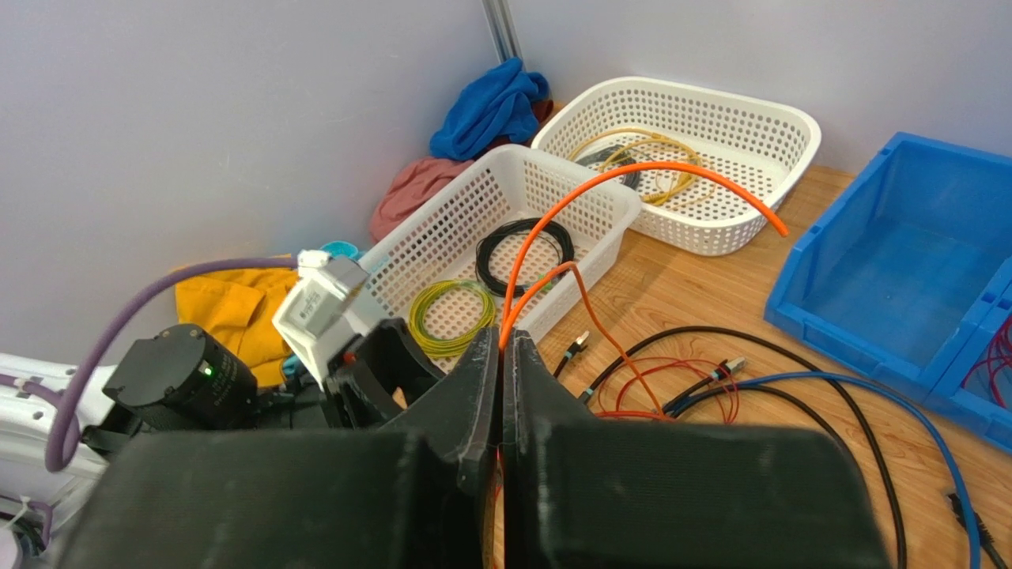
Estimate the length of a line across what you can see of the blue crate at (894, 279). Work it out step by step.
Real span ≈ 25.2 cm
Edges: (835, 359), (982, 152)
Apparent span = √((982 − 835)² + (359 − 152)²) = 254 px
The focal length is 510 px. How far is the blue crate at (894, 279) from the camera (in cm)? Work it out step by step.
Distance = focal length × real span ÷ apparent span = 510 × 25.2 ÷ 254 = 50.6 cm
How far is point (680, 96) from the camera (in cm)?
75.7
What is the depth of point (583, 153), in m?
0.838
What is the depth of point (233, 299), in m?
0.709
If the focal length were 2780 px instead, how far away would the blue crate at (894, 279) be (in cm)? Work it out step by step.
Distance = focal length × real span ÷ apparent span = 2780 × 25.2 ÷ 254 = 275.8 cm
